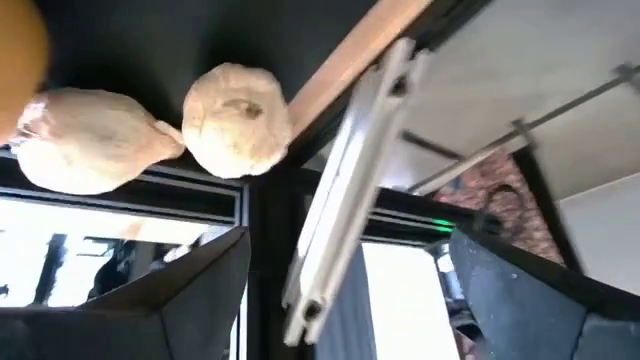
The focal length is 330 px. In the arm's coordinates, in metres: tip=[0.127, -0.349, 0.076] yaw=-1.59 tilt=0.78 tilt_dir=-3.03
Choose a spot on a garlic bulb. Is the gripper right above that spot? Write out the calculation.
Garlic bulb: pixel (236, 125)
Where the gripper would land: (320, 58)
Gap right in the image ≈ -0.035 m
Gap up in the image ≈ 0.011 m, after correcting for the viewing angle (in raw pixels, the point is below the landing spot)
Image right, in the arm's axes = (cos(yaw), sin(yaw)) = (cos(-1.59), sin(-1.59)) = (-0.019, -1.000)
Image up, in the arm's axes = (-sin(yaw), cos(yaw)) = (1.000, -0.019)
Move = gap right · image right + gap up · image up = -0.035 · (-0.019, -1.000) + 0.011 · (1.000, -0.019) = (0.012, 0.035) m
New position = tip + move = (0.127, -0.349) + (0.012, 0.035) = (0.139, -0.314) m
Length of the move = √(0.012² + 0.035²) = 0.037 m
Lined up (within 0.02 m)? 0.037 ≥ 0.02, so no
